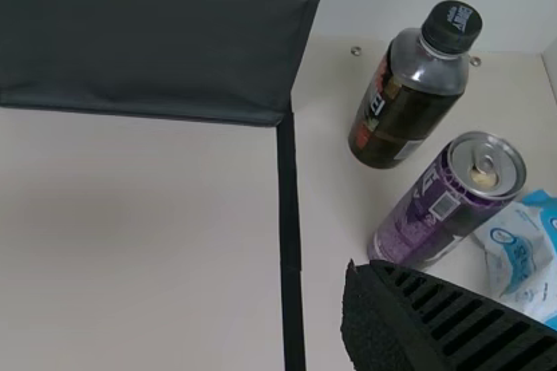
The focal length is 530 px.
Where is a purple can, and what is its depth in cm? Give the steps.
Location: (475, 176)
Edge pixels: (418, 179), (470, 232)
Size in pixels = √((470 - 418)² + (232 - 179)²) = 74 px
Physical size ≈ 5.2 cm
Depth = focal length · physical size / size in pixels = 530 · 5.2 / 74 = 37.2 cm
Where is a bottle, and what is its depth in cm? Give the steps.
Location: (422, 72)
Edge pixels: (374, 167), (461, 2)
Size in pixels = √((461 - 374)² + (167 - 2)²) = 187 px
Physical size ≈ 16.3 cm
Depth = focal length · physical size / size in pixels = 530 · 16.3 / 187 = 46.2 cm
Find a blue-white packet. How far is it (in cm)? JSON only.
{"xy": [541, 267], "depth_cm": 42.6}
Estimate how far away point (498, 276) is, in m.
0.48
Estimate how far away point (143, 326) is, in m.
0.44
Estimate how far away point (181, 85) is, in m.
0.50
